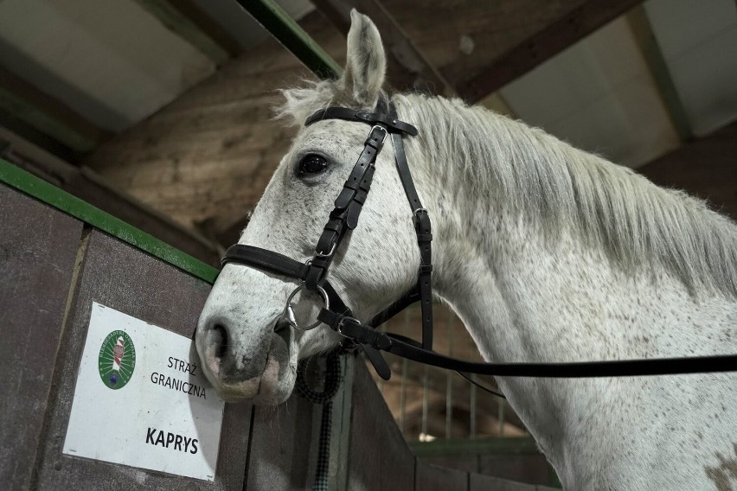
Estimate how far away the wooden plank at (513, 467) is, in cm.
354.7
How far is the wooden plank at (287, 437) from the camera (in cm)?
178.0
